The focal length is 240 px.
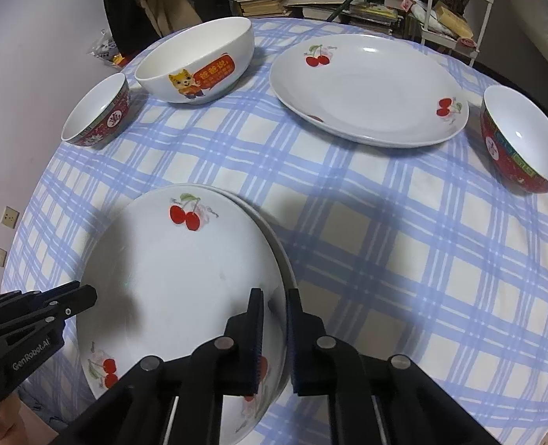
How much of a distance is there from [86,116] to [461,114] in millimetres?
440

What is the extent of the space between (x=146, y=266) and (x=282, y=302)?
0.121 m

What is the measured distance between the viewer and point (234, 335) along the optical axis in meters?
0.083

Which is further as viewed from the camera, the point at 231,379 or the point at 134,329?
the point at 134,329

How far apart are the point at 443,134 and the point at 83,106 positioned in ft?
1.393

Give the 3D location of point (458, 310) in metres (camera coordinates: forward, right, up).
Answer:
(0.124, 0.130, -0.059)

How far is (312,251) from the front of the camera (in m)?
0.158

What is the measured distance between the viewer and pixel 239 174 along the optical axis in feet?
0.617

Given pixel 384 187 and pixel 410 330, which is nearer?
pixel 410 330

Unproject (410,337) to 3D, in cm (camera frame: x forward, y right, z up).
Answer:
(12.7, 9.0, -7.4)

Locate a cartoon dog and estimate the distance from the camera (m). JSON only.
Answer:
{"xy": [185, 84], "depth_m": 0.181}

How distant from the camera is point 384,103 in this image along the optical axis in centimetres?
19.0

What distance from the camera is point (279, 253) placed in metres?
0.137

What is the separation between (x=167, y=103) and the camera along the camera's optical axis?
245 millimetres

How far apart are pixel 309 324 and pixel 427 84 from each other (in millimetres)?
259

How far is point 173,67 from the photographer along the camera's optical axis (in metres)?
0.236

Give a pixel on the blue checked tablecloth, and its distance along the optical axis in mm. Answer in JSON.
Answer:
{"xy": [391, 248], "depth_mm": 150}

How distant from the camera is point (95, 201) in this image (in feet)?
0.709

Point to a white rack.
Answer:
[484,25]

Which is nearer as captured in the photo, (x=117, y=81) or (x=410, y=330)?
(x=410, y=330)
